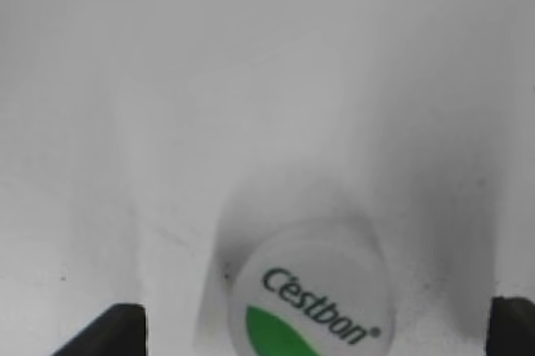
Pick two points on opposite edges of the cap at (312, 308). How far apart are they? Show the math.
True size ≈ 2.9 cm
Edges: (230, 324), (390, 294)
Size in the image = √((390 - 230)² + (324 - 294)²) = 163 px
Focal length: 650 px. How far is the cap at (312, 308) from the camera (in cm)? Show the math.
Distance from the camera = focal length · true size / size in the image = 650 · 2.9 / 163 = 11.6 cm
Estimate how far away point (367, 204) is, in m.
0.124
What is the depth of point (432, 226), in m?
0.123
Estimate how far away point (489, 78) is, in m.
0.117
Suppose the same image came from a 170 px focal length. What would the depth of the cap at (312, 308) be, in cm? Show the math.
Distance from the camera = focal length · true size / size in the image = 170 · 2.9 / 163 = 3.0 cm
